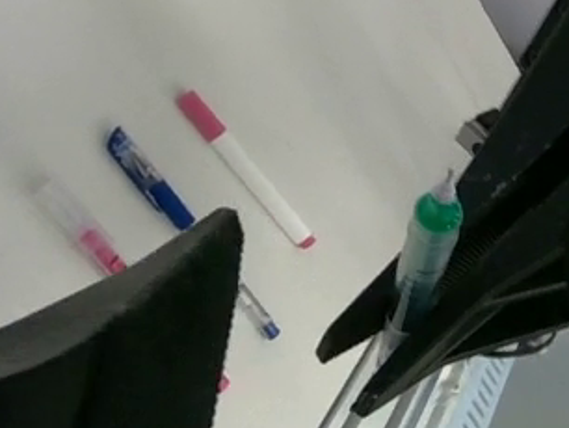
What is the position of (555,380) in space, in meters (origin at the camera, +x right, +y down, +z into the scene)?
(0.243, 0.151, 0.647)

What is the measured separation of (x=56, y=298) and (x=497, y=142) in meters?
0.255

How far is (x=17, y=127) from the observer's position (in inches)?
14.65

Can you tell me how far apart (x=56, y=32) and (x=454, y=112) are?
1.201 ft

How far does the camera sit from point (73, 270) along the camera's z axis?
1.234 feet

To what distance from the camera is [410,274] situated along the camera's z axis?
15.7cm

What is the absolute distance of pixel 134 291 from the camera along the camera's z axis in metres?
0.105

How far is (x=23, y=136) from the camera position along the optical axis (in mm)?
373

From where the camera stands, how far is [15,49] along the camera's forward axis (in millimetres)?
380

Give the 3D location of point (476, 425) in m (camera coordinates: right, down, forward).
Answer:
(0.146, 0.160, 0.557)

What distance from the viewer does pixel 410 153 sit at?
1.912 ft

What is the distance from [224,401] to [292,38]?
250 millimetres

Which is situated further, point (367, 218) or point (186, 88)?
point (367, 218)

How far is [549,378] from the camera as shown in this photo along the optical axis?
0.642 m

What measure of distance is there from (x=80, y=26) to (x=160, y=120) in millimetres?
66

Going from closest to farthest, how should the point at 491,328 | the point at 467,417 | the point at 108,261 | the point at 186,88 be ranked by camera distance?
1. the point at 491,328
2. the point at 108,261
3. the point at 186,88
4. the point at 467,417

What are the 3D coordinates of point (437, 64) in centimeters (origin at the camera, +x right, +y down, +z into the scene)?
(13.9, -13.6, 64.5)

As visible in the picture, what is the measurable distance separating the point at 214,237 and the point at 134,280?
29mm

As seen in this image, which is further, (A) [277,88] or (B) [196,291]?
(A) [277,88]

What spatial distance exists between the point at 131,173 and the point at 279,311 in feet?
0.402

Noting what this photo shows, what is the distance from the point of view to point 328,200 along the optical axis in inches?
19.93

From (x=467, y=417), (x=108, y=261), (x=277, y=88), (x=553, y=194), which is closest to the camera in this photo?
(x=553, y=194)

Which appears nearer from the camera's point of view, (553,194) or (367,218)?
(553,194)
